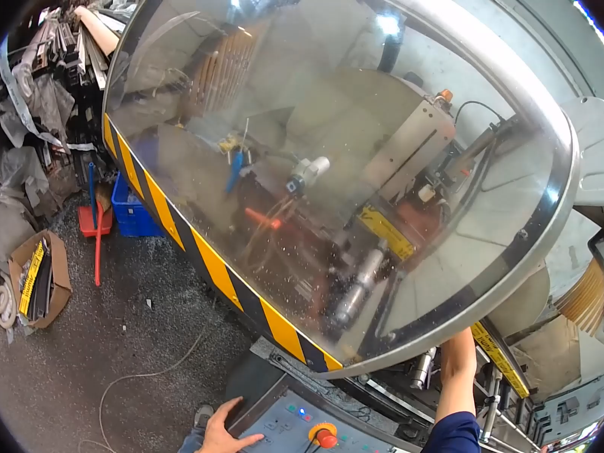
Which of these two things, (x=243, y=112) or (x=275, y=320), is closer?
(x=275, y=320)

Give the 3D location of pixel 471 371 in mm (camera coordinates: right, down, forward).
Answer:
(309, 263, 273)

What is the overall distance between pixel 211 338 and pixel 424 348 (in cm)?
137.9

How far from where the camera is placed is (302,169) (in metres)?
0.481

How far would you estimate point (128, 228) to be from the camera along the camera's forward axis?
1.296 metres

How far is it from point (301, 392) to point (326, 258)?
349 millimetres

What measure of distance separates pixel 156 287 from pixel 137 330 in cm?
32.2

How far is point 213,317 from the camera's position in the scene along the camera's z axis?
1.338 meters

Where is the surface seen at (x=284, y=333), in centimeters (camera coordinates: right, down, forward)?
(-2.6, 15.8, 31.8)

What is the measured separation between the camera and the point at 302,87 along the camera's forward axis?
0.715 m

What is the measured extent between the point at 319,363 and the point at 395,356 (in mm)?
131

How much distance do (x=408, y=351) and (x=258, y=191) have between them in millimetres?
522

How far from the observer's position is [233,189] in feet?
2.275

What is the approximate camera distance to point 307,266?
628 millimetres

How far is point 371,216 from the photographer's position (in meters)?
0.688

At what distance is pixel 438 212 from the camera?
0.604m

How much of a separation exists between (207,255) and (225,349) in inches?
48.21

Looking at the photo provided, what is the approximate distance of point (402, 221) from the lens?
66.9 cm

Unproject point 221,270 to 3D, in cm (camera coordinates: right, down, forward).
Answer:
(-12.2, 6.7, 33.1)
